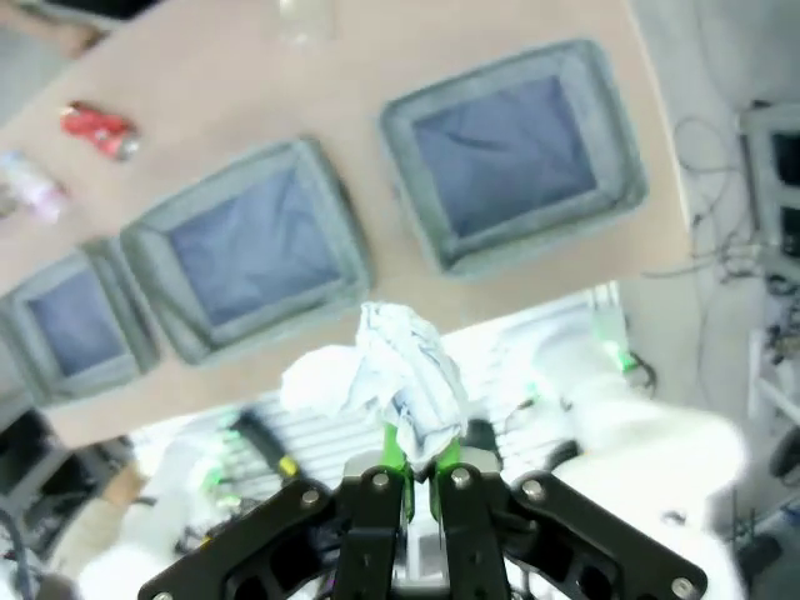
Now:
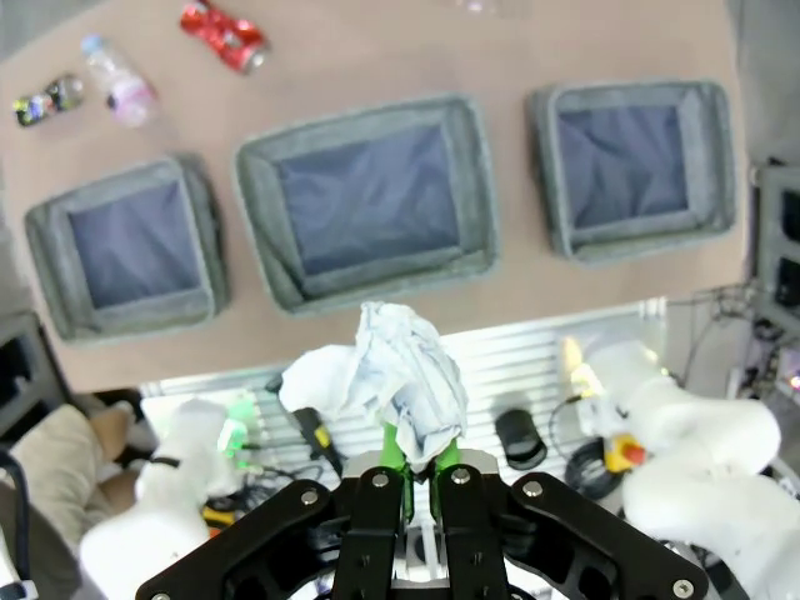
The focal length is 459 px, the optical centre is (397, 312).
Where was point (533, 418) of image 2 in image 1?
[490, 427]
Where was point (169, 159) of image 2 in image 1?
[76, 248]
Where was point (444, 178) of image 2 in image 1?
[312, 215]
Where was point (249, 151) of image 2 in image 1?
[138, 228]
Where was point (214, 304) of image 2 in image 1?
[137, 366]
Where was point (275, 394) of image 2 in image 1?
[236, 431]
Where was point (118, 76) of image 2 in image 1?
[33, 183]
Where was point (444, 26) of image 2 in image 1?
[284, 67]
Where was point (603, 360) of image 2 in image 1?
[551, 361]
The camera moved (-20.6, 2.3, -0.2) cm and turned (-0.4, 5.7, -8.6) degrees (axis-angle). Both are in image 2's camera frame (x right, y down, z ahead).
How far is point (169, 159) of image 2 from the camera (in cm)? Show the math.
Same point in image 1: (76, 248)
Lens distortion: too large to triangulate
Depth by eye ≈ 47.9 cm
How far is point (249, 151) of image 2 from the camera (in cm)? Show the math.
Same point in image 1: (138, 228)
Lens distortion: too large to triangulate
Depth by eye ≈ 50.3 cm
